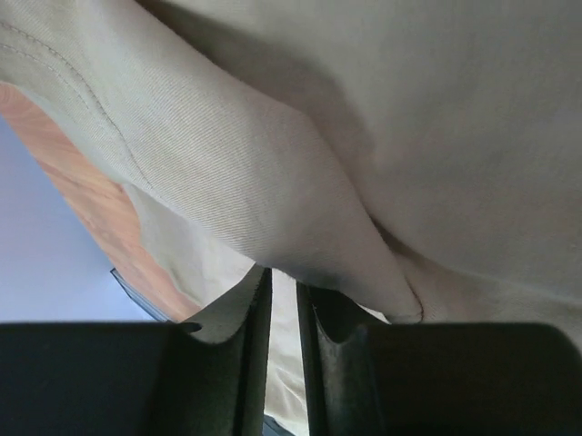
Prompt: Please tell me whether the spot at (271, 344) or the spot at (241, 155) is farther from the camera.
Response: Of the spot at (271, 344) and the spot at (241, 155), the more distant from the viewpoint is the spot at (271, 344).

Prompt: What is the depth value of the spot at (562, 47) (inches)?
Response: The spot at (562, 47) has a depth from the camera of 2.2 in.

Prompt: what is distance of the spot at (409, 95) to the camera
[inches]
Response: In camera coordinates, the spot at (409, 95) has a depth of 3.0 in.

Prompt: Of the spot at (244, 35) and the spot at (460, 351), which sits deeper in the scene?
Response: Given the spot at (244, 35) and the spot at (460, 351), the farther one from the lens is the spot at (244, 35).

